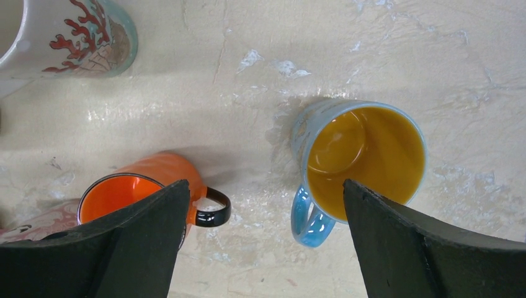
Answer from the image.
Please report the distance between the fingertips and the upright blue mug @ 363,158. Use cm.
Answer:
16.8
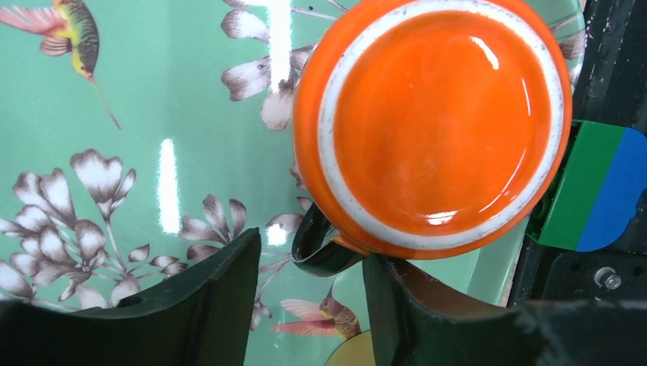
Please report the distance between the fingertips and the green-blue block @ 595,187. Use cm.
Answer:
14.0
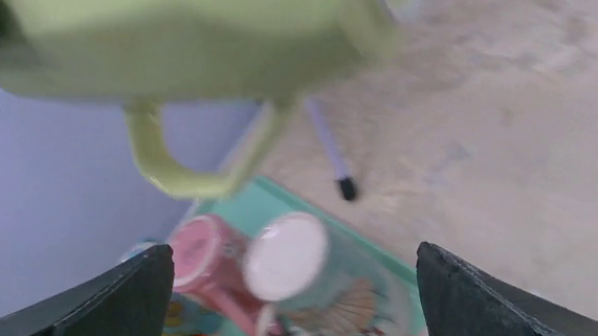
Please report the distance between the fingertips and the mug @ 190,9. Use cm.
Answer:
8.9
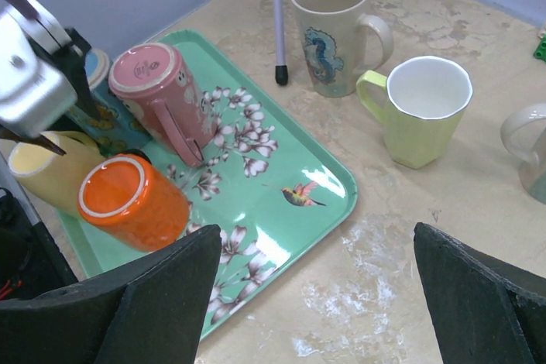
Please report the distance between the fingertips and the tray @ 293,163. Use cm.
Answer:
29.4
